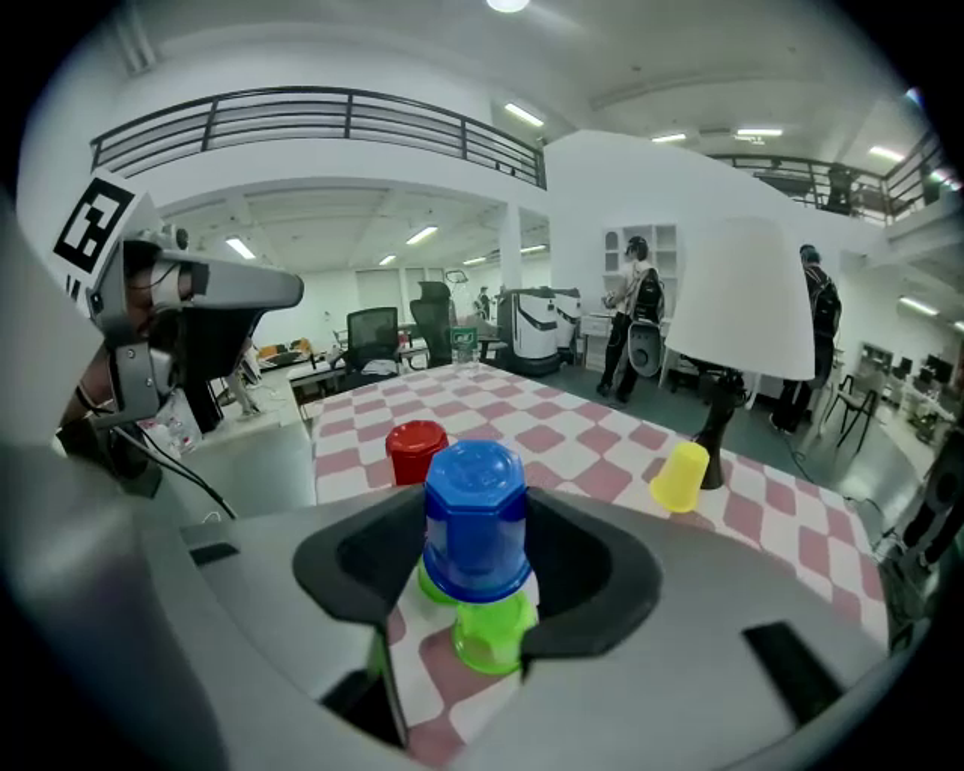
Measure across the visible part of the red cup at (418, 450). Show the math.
Actual span ≈ 4.5 cm
Edge pixels: (391, 459), (447, 442)
Apparent span = √((447 − 391)² + (459 − 442)²) = 59 px
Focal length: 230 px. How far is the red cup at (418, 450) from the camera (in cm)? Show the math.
Depth = focal length × actual span / apparent span = 230 × 4.5 / 59 = 17.5 cm
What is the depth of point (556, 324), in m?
2.812
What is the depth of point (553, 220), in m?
3.202
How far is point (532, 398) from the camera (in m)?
0.581
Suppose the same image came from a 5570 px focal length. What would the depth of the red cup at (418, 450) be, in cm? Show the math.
Depth = focal length × actual span / apparent span = 5570 × 4.5 / 59 = 424.8 cm
